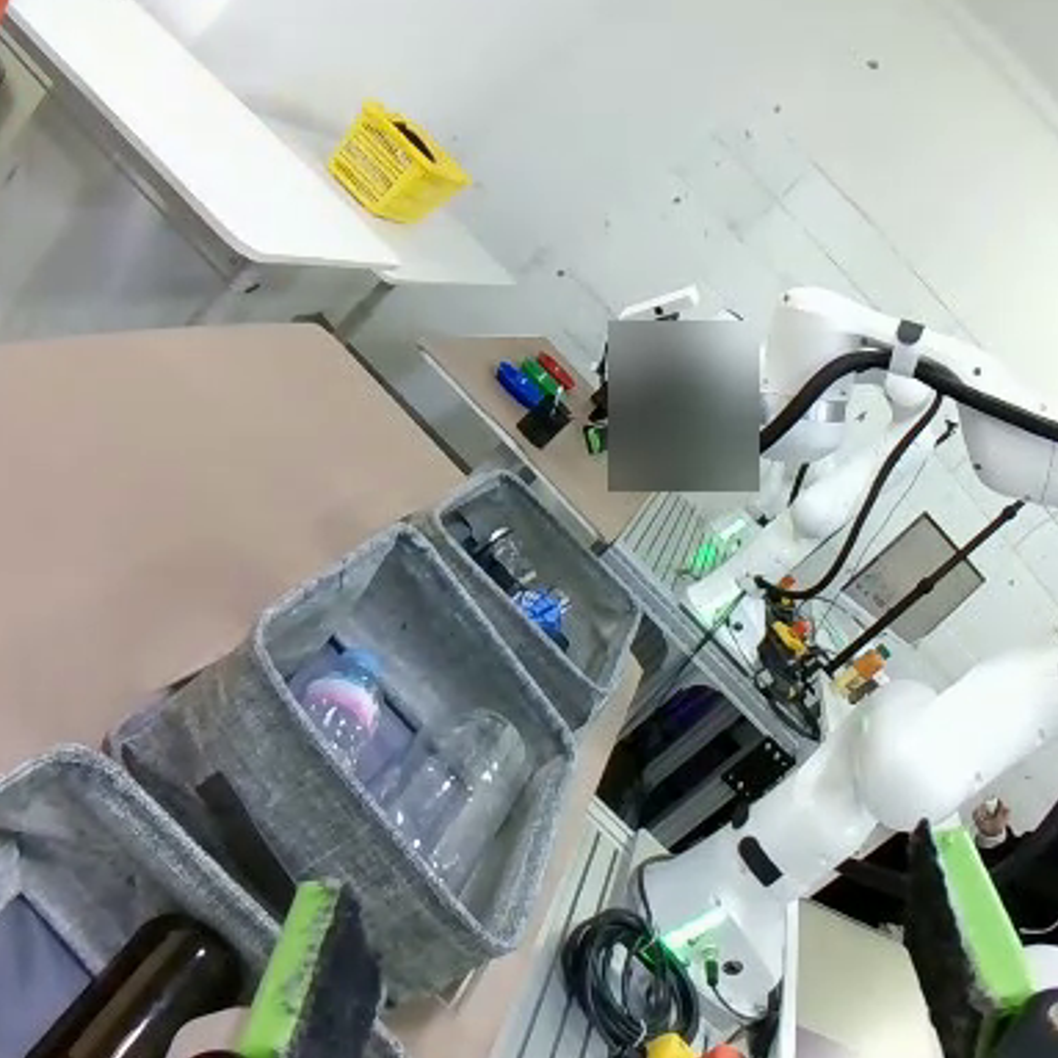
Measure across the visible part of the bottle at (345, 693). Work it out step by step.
Actual size ≈ 5.2 cm
Edges: (327, 670), (374, 728)
Apparent size = √((374 - 327)² + (728 - 670)²) = 75 px
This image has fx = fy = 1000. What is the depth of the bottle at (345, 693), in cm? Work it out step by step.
Distance = focal length × actual size / apparent size = 1000 × 5.2 / 75 = 69.3 cm
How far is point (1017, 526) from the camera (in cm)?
334.3
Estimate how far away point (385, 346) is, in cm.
348.9
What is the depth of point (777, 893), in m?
1.021
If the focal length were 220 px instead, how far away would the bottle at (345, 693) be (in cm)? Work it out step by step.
Distance = focal length × actual size / apparent size = 220 × 5.2 / 75 = 15.3 cm
